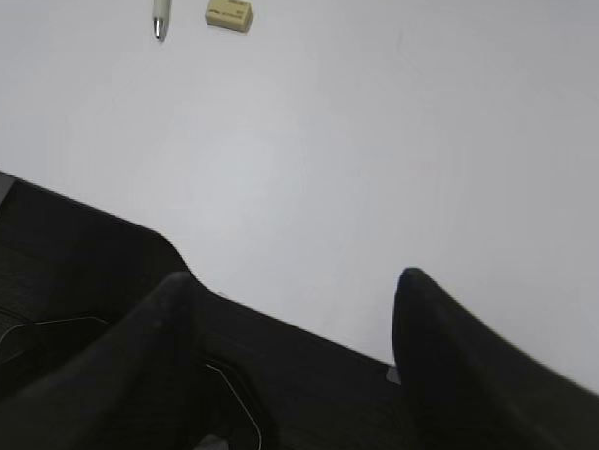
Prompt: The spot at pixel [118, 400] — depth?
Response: 7.3cm

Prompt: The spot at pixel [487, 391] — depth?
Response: 7.1cm

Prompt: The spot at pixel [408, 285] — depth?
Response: 10.8cm

